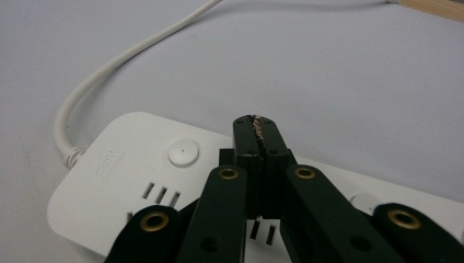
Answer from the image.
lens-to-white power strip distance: 11.1 cm
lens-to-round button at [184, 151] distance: 11.4 cm
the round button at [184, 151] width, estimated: 1.4 cm
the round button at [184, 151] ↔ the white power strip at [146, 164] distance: 1.9 cm
